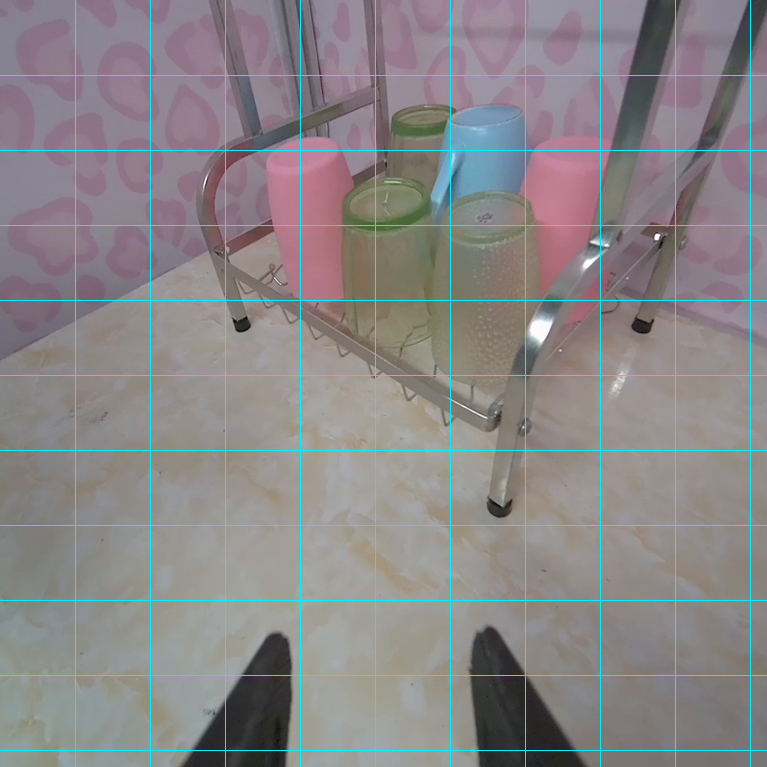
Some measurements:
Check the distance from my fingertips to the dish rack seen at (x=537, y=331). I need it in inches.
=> 6.6 inches
